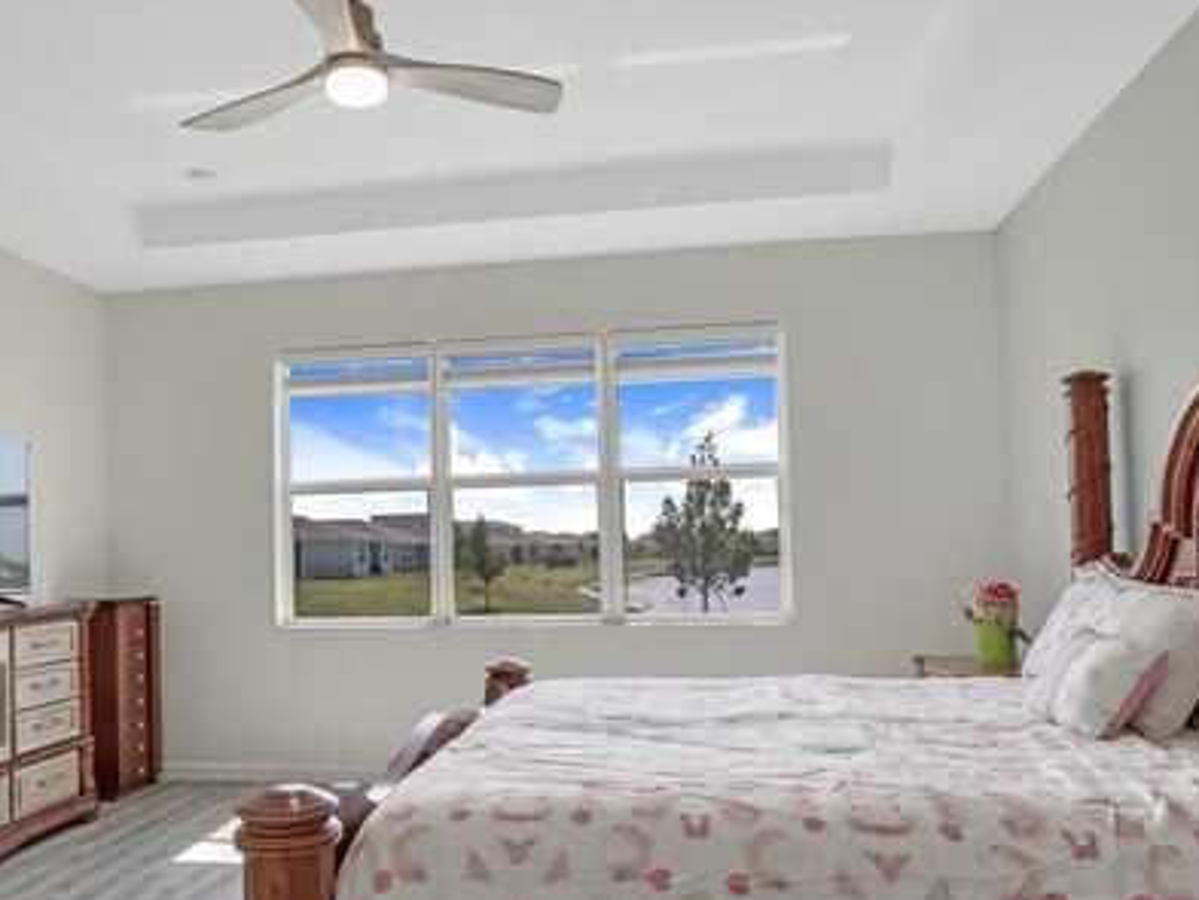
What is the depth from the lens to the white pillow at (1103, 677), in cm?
218.0
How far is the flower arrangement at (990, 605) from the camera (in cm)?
385.0
